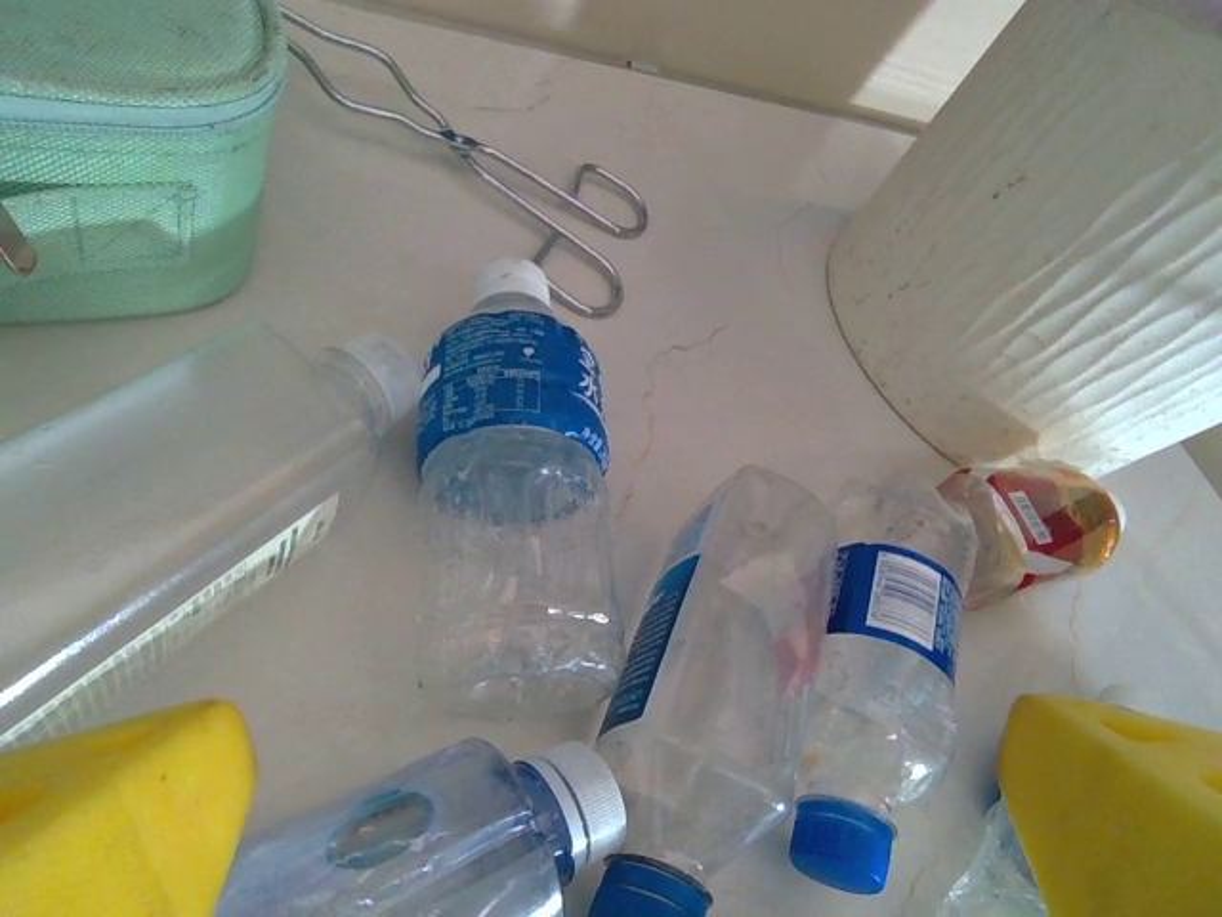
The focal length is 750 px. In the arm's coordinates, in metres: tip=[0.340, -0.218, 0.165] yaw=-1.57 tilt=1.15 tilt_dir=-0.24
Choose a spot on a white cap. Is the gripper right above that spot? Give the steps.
White cap: at (579, 778)
Going straight down, the gripper lands at: (419, 858)
Gap right in the image ≈ 0.040 m
Gap up in the image ≈ 0.022 m
Image right, in the arm's axes = (cos(yaw), sin(yaw)) = (cos(-1.57), sin(-1.57)) = (0.001, -1.000)
Image up, in the arm's axes = (-sin(yaw), cos(yaw)) = (1.000, 0.001)
Move = gap right · image right + gap up · image up = 0.040 · (0.001, -1.000) + 0.022 · (1.000, 0.001) = (0.022, -0.040) m
New position = tip + move = (0.340, -0.218) + (0.022, -0.040) = (0.362, -0.258) m
Distance to move = √(0.022² + (-0.040)²) = 0.046 m
Lined up (within 0.02 m)? 0.046 ≥ 0.02, so no
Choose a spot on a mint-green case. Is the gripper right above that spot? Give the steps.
Mint-green case: at (138, 104)
Going straight down, the gripper lands at: (419, 858)
Gap right in the image ≈ -0.108 m
Gap up in the image ≈ 0.158 m
Image right, in the arm's axes = (cos(yaw), sin(yaw)) = (cos(-1.57), sin(-1.57)) = (0.001, -1.000)
Image up, in the arm's axes = (-sin(yaw), cos(yaw)) = (1.000, 0.001)
Move = gap right · image right + gap up · image up = -0.108 · (0.001, -1.000) + 0.158 · (1.000, 0.001) = (0.158, 0.108) m
New position = tip + move = (0.340, -0.218) + (0.158, 0.108) = (0.498, -0.110) m
Distance to move = √(0.158² + 0.108²) = 0.191 m
Lined up (within 0.02 m)? 0.191 ≥ 0.02, so no
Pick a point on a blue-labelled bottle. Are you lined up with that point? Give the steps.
Blue-labelled bottle: at (472, 831)
Going straight down, the gripper lands at: (419, 858)
Gap right in the image ≈ 0.011 m
Gap up in the image ≈ 0.006 m
Image right, in the arm's axes = (cos(yaw), sin(yaw)) = (cos(-1.57), sin(-1.57)) = (0.001, -1.000)
Image up, in the arm's axes = (-sin(yaw), cos(yaw)) = (1.000, 0.001)
Move = gap right · image right + gap up · image up = 0.011 · (0.001, -1.000) + 0.006 · (1.000, 0.001) = (0.006, -0.011) m
New position = tip + move = (0.340, -0.218) + (0.006, -0.011) = (0.346, -0.229) m
Distance to move = √(0.006² + (-0.011)²) = 0.013 m
Lined up (within 0.02 m)? 0.013 < 0.02, so yes
